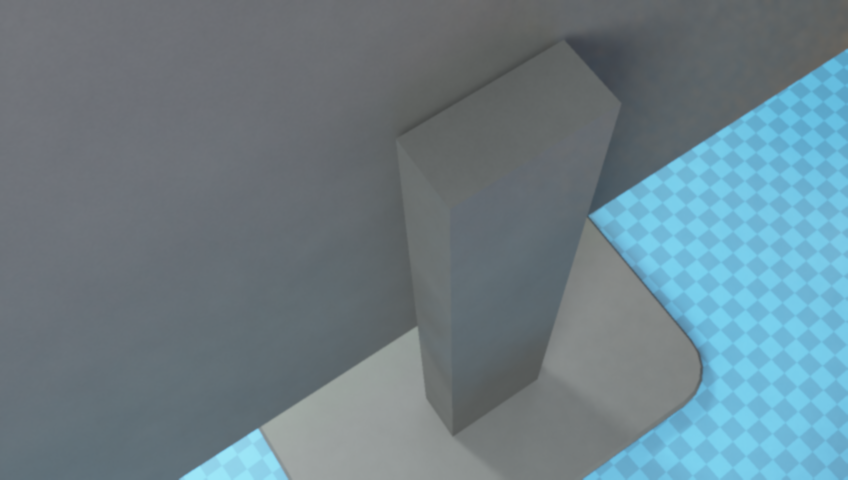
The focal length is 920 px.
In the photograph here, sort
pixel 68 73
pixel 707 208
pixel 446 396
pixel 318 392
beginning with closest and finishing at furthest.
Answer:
pixel 68 73 → pixel 446 396 → pixel 318 392 → pixel 707 208

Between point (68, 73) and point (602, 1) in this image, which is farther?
point (602, 1)

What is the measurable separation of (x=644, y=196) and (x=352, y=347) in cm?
25.3

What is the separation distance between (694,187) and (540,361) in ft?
0.536

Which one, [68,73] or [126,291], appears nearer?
[68,73]

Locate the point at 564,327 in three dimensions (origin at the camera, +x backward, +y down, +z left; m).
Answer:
(-0.500, 0.048, -0.077)

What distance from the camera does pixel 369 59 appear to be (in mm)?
206

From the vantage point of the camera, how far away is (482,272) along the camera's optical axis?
287mm

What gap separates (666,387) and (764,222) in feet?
0.401

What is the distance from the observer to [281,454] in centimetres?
47.6

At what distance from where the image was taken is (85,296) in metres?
0.215

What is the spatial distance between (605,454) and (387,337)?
0.163 meters

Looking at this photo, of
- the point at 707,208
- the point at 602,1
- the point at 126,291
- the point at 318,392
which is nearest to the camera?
the point at 126,291

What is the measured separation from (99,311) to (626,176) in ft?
0.778

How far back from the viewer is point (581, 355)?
49.3 centimetres

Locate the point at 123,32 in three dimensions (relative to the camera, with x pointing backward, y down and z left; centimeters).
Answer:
(-15.6, -3.5, 5.1)

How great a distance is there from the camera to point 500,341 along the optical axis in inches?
14.68

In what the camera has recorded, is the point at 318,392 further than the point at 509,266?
Yes

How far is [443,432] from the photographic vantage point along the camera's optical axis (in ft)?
1.569

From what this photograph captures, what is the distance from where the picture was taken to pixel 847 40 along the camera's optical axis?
0.421 m

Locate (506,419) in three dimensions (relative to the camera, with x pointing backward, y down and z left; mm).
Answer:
(-480, 94, -43)

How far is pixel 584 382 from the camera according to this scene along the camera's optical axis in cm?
48.7

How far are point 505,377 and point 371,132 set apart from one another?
0.229m
